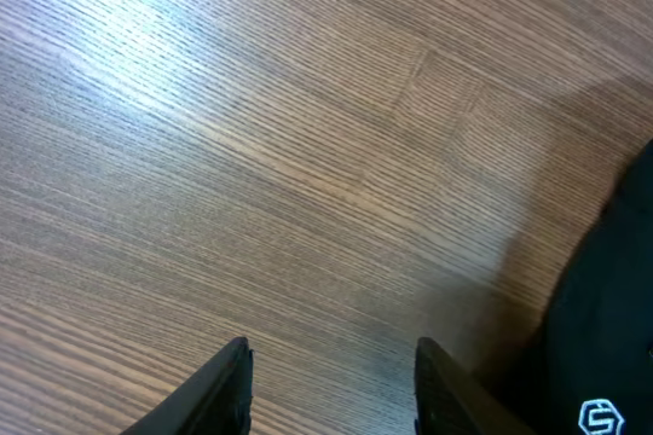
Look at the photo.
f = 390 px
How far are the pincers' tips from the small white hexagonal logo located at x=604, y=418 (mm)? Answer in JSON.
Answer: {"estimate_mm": 185}
